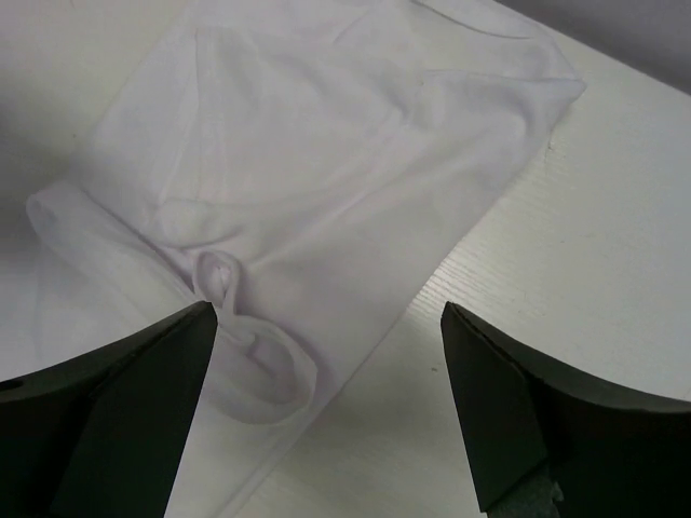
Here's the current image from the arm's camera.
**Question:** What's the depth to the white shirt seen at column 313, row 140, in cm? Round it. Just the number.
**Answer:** 25

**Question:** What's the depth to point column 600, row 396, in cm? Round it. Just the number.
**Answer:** 7

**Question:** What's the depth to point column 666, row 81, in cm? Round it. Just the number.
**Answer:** 25

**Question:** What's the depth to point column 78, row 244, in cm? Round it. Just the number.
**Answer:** 26

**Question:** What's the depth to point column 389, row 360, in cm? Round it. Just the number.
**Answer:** 24

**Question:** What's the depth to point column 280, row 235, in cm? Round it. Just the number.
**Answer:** 25

